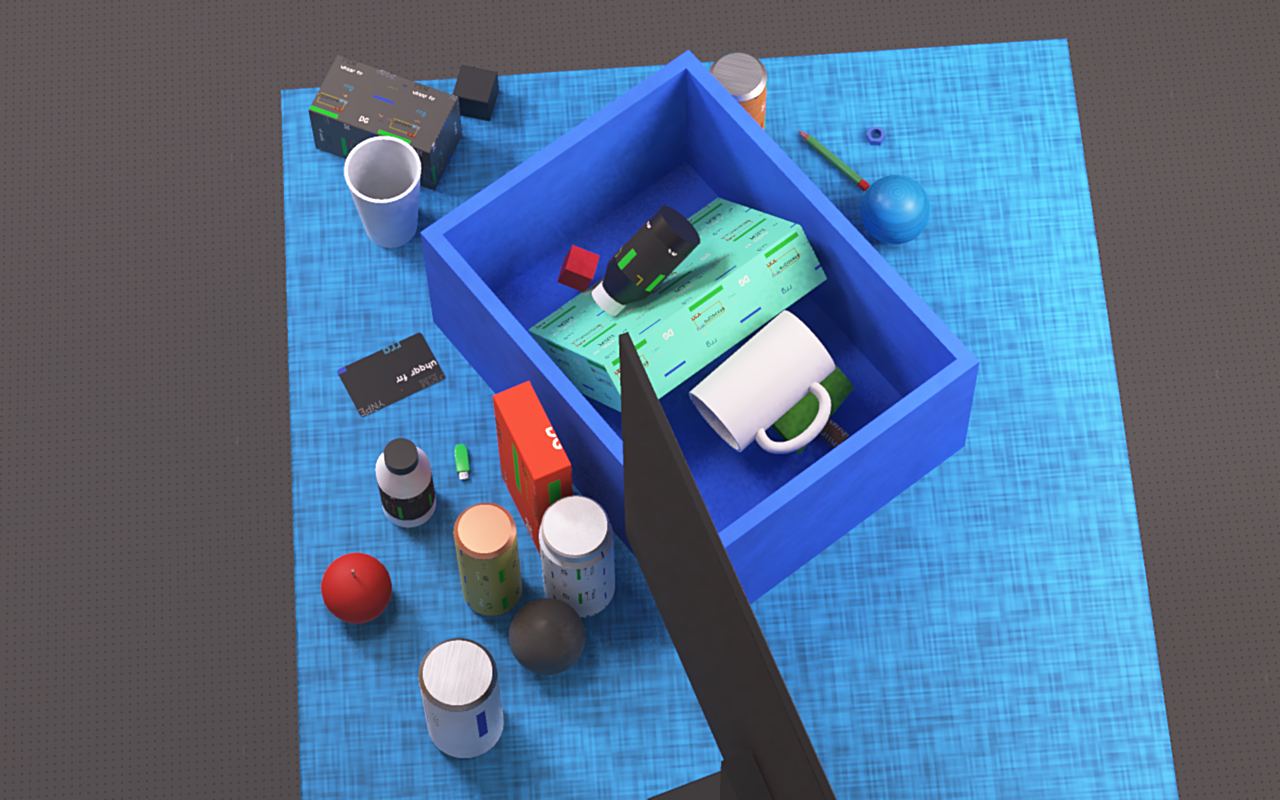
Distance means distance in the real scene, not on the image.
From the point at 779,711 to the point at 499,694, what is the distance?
0.477m

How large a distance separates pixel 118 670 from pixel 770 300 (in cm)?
109.5

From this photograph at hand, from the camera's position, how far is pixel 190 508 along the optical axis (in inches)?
151.29

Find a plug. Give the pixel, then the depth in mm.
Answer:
(462,461), 3063 mm

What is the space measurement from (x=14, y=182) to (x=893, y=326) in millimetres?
1424

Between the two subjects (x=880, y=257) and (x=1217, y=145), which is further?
(x=1217, y=145)

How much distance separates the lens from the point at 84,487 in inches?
151.80

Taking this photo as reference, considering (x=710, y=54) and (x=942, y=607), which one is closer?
(x=942, y=607)

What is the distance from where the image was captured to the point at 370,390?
3101 mm

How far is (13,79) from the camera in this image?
13.431 feet

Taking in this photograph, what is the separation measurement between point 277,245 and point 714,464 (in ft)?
3.533

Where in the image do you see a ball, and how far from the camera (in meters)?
(895,209), 3.110 meters

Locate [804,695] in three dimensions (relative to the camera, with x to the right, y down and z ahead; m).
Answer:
(0.143, 0.257, 2.967)

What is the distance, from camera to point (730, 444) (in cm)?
299.4

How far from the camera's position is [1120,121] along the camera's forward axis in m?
4.051

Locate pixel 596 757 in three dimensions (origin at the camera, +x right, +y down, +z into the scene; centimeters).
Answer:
(-3.8, 30.9, 294.4)

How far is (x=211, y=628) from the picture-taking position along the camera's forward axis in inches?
148.76

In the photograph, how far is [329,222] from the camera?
125.17 inches

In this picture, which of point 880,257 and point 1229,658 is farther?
point 1229,658
